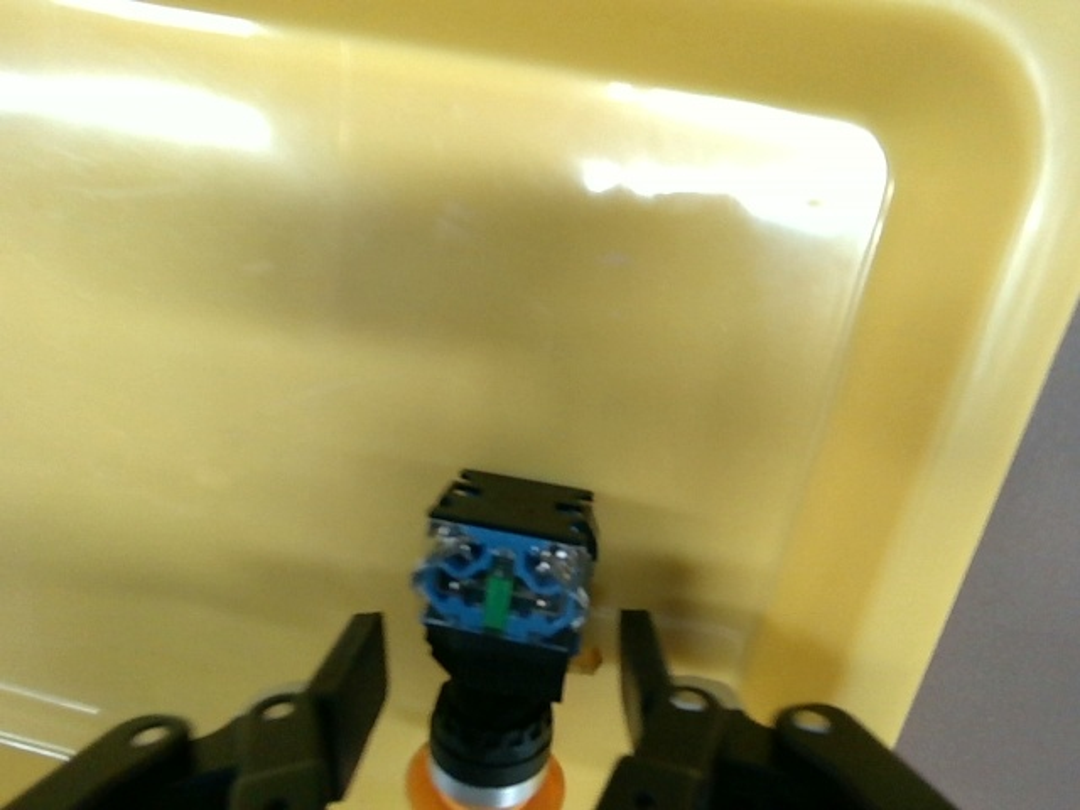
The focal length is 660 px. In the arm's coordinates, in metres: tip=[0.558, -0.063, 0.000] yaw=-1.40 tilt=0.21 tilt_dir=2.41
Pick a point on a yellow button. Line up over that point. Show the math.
Yellow button: at (503, 594)
Going straight down, the gripper lands at: (501, 645)
Offset right in the image ≈ 0.007 m
Offset up in the image ≈ 0.028 m
Image right, in the arm's axes = (cos(yaw), sin(yaw)) = (cos(-1.40), sin(-1.40)) = (0.170, -0.985)
Image up, in the arm's axes = (-sin(yaw), cos(yaw)) = (0.985, 0.170)
Move = offset right × image right + offset up × image up = 0.007 × (0.170, -0.985) + 0.028 × (0.985, 0.170) = (0.029, -0.002) m
Goal = tip + move = (0.558, -0.063) + (0.029, -0.002) = (0.587, -0.065) m
Distance to move = √(0.029² + (-0.002)²) = 0.029 m
Lined up before the move (within 0.02 m)? 0.029 ≥ 0.02, so no
